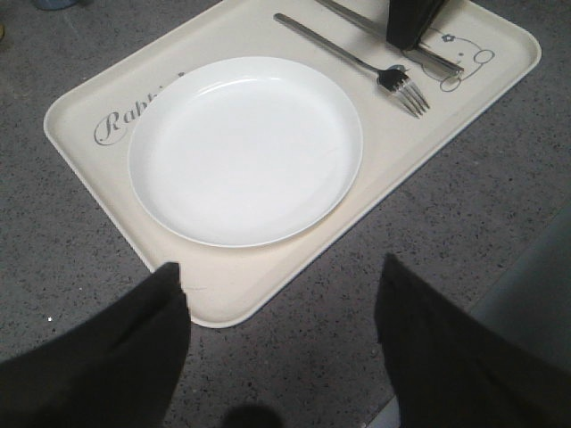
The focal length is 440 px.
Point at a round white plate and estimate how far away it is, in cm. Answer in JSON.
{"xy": [246, 151], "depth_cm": 35.8}
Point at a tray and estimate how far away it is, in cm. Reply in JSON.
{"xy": [228, 283], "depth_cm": 30.4}
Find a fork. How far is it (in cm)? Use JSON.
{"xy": [393, 79], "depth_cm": 37.5}
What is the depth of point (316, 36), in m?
0.420
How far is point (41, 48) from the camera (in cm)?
44.9
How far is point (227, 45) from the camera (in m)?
0.428
